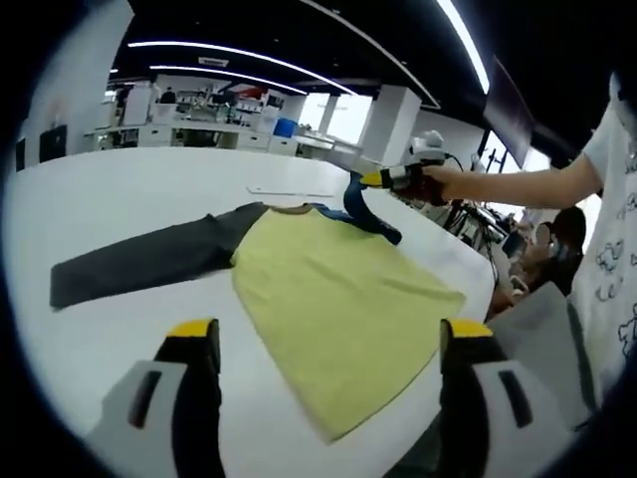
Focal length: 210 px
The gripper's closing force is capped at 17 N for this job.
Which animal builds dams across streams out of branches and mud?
Beavers build dams out of branches and mud.
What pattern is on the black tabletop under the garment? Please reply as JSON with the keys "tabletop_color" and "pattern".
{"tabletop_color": "white, not black", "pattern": "none, it looks plain"}
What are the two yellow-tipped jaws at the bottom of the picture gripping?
Nothing
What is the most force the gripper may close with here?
The gripper may close with at most 17 N.
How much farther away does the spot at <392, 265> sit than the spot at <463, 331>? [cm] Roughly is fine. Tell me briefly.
32 centimeters, approximately.
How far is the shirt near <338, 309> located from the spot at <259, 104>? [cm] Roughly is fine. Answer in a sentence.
The distance is about 678 centimeters.
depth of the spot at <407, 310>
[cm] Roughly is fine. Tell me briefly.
Approximately 30 centimeters.
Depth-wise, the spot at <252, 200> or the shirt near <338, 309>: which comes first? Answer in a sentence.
The shirt near <338, 309> is nearer.
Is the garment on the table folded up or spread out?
It is mostly spread out on the table, with one sleeve being lifted.
